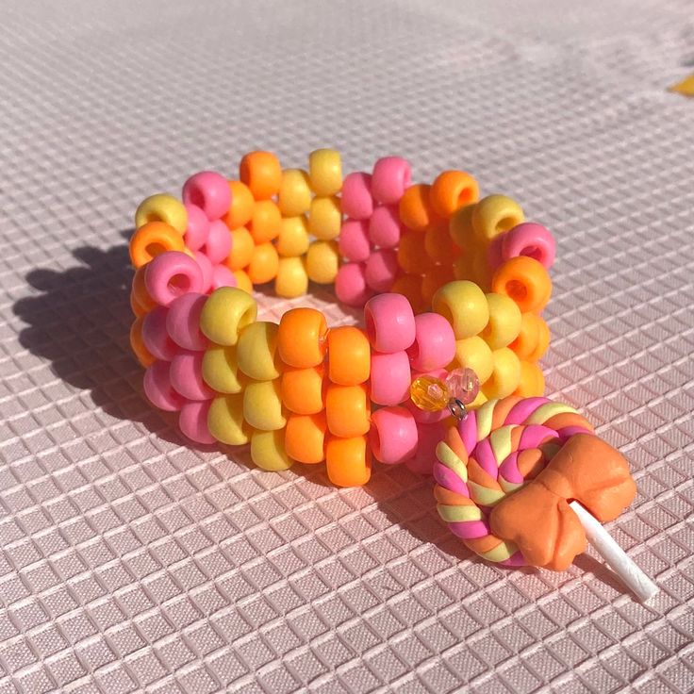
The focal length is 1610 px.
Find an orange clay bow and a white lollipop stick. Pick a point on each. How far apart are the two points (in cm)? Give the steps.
Orange clay bow: at (553, 496), depth ≈ 22.8 cm
White lollipop stick: at (615, 555), depth ≈ 23.0 cm
Difference across the image ≈ 1.2 cm
Depth difference = 23.0 − 22.8 = 0.2 cm
Total distance = √(difference across the image² + depth difference²) = √(1.2² + 0.2²) = 1.2 cm
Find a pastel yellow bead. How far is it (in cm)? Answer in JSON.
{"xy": [462, 307], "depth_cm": 24.2}
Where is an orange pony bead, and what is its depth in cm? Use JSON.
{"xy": [302, 338], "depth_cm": 23.7}
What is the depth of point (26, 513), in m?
0.248
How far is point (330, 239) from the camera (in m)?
0.296
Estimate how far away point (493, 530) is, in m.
0.230
